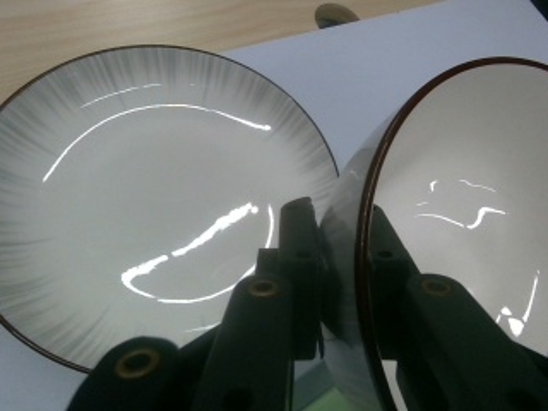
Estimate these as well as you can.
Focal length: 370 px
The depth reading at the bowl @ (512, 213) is 4.7 in.
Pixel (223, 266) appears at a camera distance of 7.9 in.
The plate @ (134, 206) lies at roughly 8.0 in from the camera.
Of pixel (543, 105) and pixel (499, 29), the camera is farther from pixel (499, 29).
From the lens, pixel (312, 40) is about 11.3 in away.
